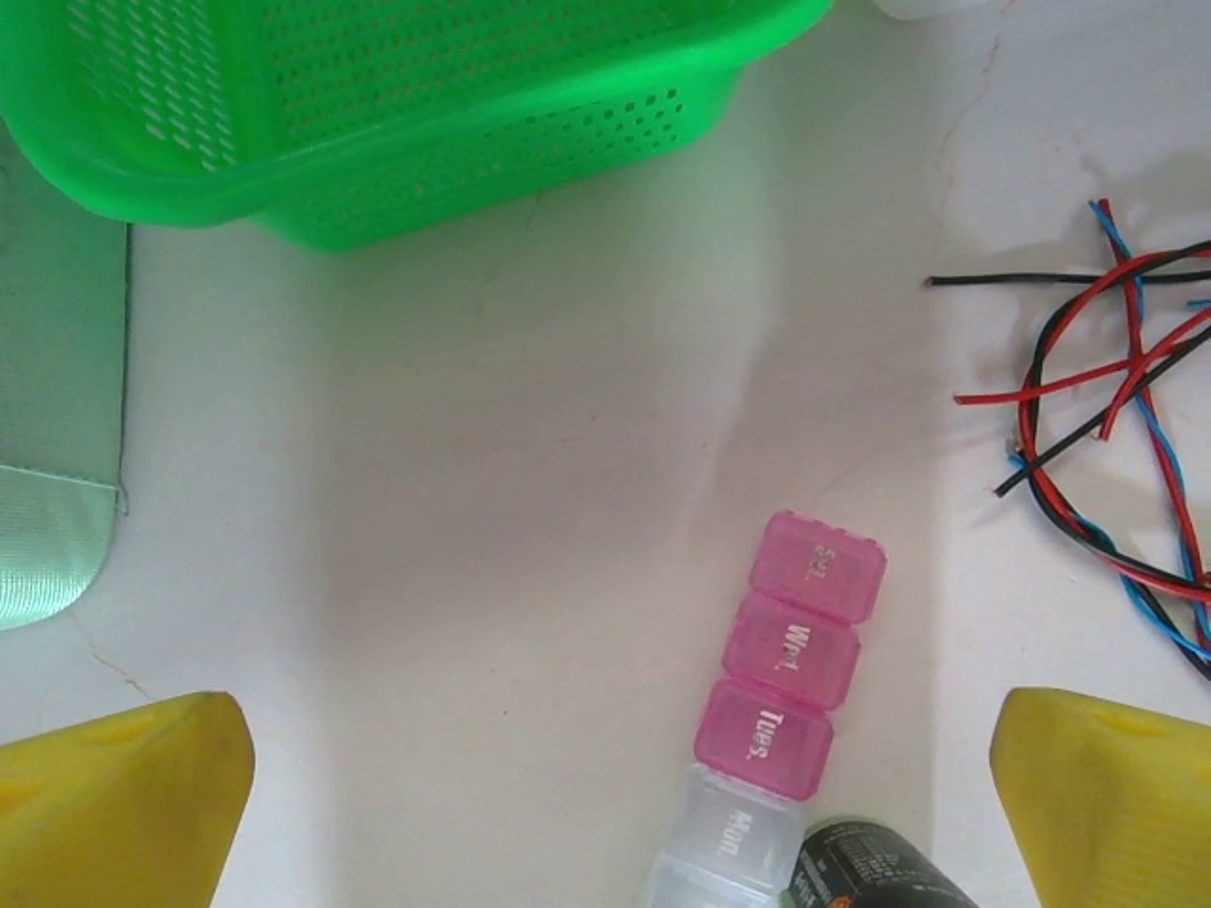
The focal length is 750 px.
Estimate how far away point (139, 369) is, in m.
0.30
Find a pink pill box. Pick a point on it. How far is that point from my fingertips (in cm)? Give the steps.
Where the fingertips would meet: at (619, 729), depth ≈ 9.4 cm
Pink pill box: at (822, 568), depth ≈ 24.2 cm
Ahead = object depth − fingertip depth = 24.2 − 9.4 = 14.8 cm
Right of the fingertips ≈ 6.8 cm
Down from the fingertips ≈ 0.3 cm
Distance = √(ahead² + right² + down²) = √(14.8² + 6.8² + 0.3²) = 16.3 cm
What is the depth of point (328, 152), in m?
0.20
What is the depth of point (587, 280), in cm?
29.3
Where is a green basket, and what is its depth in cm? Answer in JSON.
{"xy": [354, 137], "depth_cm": 20.3}
